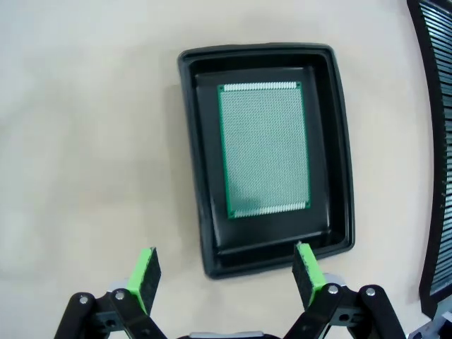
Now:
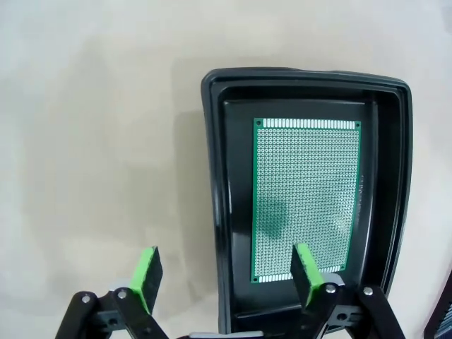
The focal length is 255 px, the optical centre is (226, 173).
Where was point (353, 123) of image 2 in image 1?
[294, 83]
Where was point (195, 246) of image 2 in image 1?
[180, 187]
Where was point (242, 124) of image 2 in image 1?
[209, 90]
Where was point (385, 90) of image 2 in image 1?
[313, 53]
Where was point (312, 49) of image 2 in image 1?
[258, 35]
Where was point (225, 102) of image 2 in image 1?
[196, 75]
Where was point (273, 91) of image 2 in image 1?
[228, 63]
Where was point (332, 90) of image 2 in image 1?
[271, 58]
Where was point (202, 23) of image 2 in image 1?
[178, 26]
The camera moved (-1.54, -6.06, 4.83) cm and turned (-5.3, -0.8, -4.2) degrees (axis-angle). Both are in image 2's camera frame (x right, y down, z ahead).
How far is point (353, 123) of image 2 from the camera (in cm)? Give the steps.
Match in image 1: (294, 83)
Lens distortion: too large to triangulate
Depth ≈ 16.2 cm
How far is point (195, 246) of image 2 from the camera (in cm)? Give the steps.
Match in image 1: (180, 187)
Lens distortion: small
With the camera's turn undone = (180, 187) rotated by (5.3, 0.8, 4.2) degrees = (184, 160)
Parallax in y = 160 - 246 = -86 px
Pixels from centre = 160 - 173 = -13 px
Depth = (focal length · move down - pixels from centre · move ahead) / parallax = (255 · (-6.06) - (-13) · 4.83) / (-86) = (-1545.3 - (-62.79)) / (-86) = -1482.51 / (-86) = 17.2 cm
